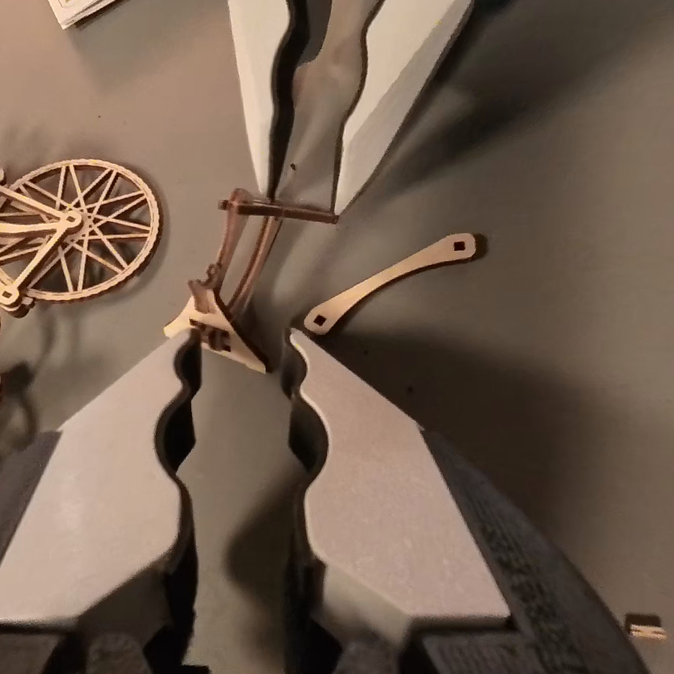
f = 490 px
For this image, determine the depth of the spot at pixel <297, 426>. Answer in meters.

That's 0.108 meters.

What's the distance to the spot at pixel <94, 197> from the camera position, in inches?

7.5 inches or so.

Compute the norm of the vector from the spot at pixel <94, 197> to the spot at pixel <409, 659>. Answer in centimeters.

Roughly 19.4 centimeters.

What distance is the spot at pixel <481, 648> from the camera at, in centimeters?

It's 6.1 centimeters away.

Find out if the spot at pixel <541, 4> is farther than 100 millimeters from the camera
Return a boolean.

true

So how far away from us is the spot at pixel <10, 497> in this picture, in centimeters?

Estimated at 6.9 centimeters.

